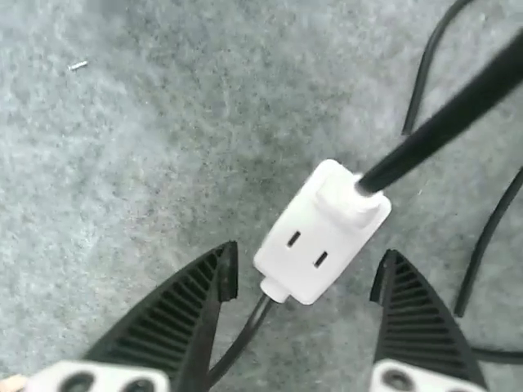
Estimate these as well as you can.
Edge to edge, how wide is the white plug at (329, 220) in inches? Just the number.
1.1
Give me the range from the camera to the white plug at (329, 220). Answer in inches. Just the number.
4.6
